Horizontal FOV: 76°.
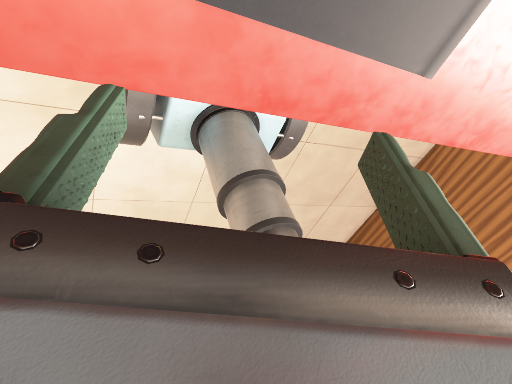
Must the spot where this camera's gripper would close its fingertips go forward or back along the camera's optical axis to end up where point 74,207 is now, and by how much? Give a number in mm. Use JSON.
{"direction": "back", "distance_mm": 52}

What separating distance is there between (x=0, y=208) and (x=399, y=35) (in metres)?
0.435

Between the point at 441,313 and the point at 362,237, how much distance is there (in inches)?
97.16

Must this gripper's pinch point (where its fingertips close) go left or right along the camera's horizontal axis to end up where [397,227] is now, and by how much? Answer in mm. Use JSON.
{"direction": "right", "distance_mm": 55}

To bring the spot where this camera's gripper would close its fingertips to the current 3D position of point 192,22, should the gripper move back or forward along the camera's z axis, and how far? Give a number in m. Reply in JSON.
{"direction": "forward", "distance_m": 0.159}

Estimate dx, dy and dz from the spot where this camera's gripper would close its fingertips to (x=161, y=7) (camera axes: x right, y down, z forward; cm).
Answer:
(-8.2, -13.6, 14.1)

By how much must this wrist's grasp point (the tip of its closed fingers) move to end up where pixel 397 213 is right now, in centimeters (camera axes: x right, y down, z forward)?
(5.5, 3.7, -2.6)

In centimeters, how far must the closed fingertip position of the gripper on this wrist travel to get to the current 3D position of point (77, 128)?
7.2

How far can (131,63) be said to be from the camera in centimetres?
31.9

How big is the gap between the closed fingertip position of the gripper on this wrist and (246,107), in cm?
25.9

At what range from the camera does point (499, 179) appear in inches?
64.03

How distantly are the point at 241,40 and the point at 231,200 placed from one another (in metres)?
0.403

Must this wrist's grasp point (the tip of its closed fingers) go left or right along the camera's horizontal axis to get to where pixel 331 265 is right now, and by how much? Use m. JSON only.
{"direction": "right", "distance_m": 0.017}

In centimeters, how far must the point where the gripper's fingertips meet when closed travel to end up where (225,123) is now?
68.1

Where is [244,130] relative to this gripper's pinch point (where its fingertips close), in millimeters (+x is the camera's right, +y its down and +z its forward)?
(-26, -122, 651)

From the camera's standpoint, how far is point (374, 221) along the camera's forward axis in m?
2.303

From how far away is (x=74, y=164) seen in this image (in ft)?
0.313

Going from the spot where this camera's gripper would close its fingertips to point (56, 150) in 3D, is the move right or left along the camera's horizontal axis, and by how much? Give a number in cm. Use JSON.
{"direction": "left", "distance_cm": 5.6}

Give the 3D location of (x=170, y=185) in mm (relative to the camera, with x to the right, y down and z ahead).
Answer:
(-397, -30, 1521)

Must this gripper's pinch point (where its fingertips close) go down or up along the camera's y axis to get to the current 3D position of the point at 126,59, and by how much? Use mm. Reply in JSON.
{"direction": "up", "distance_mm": 99}
